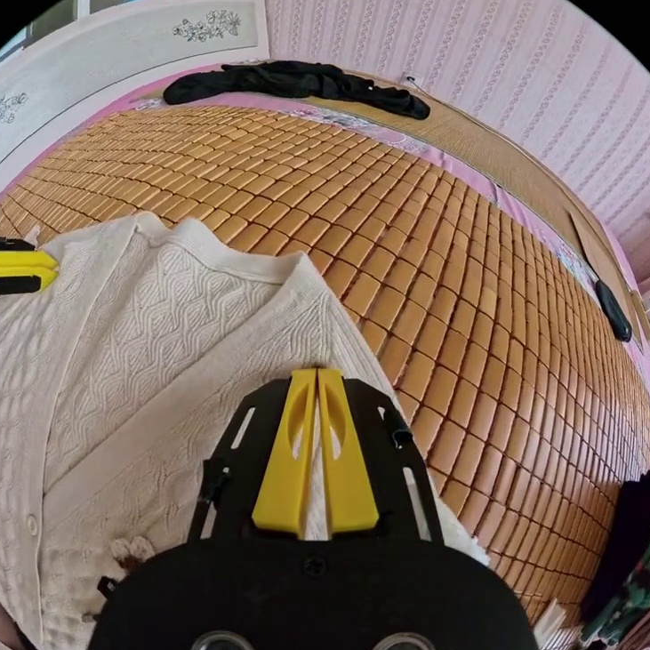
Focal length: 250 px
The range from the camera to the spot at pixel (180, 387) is 0.13 meters.
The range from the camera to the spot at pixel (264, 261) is 0.18 meters.
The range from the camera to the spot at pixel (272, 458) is 0.07 meters.
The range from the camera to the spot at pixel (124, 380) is 0.13 meters.
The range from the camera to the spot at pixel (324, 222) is 0.22 meters.
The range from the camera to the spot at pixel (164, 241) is 0.18 meters.
